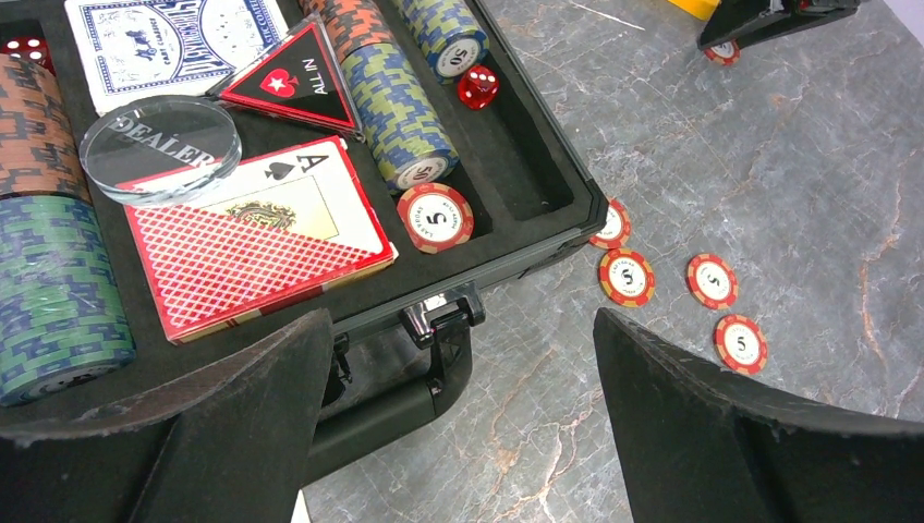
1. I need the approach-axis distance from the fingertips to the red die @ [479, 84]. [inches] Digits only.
7
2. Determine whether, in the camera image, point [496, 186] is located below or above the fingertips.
above
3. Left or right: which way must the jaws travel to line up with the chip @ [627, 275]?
right
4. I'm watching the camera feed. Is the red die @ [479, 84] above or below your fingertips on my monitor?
above
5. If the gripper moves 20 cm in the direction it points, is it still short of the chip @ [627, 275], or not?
no
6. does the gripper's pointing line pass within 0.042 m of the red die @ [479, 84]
yes
